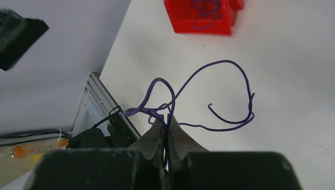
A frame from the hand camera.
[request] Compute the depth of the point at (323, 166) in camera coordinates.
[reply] 9.0 inches
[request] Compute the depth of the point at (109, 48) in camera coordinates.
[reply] 24.0 inches
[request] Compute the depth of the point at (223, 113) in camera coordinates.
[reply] 12.4 inches
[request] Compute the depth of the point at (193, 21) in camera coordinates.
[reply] 12.1 inches
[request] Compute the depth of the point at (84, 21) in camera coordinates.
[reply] 20.0 inches
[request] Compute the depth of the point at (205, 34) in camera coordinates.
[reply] 13.5 inches
